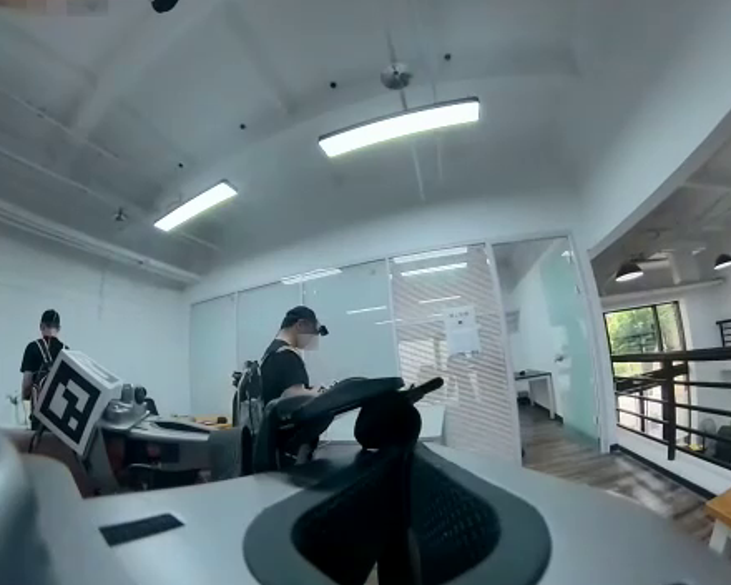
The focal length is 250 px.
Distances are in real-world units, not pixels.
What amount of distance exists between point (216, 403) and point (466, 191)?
14.193 feet

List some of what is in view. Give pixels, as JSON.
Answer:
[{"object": "bag", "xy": [381, 411]}]

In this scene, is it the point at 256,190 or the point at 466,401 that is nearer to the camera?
the point at 466,401

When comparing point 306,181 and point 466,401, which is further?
point 306,181

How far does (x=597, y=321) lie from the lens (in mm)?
1881

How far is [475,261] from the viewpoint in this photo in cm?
246.4

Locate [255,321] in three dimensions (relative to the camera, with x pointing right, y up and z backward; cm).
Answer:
(-149.2, -36.4, -331.2)

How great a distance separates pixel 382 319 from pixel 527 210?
2025 millimetres

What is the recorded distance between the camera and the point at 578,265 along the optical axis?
2.07 meters

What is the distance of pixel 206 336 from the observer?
3.61 m

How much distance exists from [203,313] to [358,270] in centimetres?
268.2

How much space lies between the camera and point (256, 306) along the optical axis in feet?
11.01

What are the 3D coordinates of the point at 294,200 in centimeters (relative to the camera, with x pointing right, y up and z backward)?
(-97.6, 126.1, -341.2)

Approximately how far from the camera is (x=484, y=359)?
219.1 centimetres

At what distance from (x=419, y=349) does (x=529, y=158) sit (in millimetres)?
2555

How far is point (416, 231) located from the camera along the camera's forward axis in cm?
277.6

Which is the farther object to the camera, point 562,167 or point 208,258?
point 208,258

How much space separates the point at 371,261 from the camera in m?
2.87
